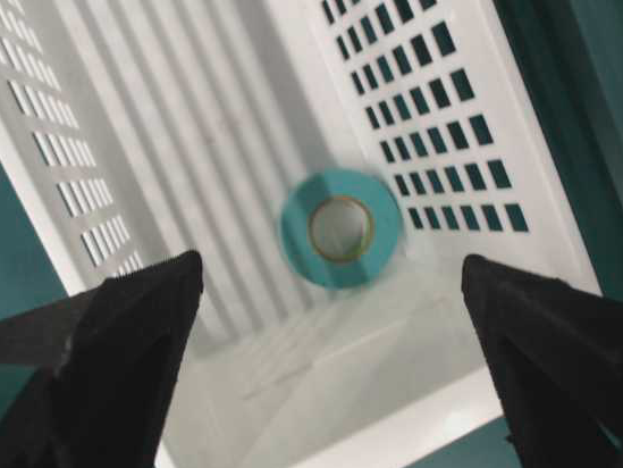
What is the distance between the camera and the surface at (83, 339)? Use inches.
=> around 3.9 in
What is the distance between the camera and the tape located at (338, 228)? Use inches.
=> around 13.1 in
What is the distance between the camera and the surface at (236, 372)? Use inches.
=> around 11.4 in
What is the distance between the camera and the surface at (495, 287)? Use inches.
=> around 5.5 in
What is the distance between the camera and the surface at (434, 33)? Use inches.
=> around 9.5 in
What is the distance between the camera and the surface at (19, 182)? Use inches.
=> around 7.4 in
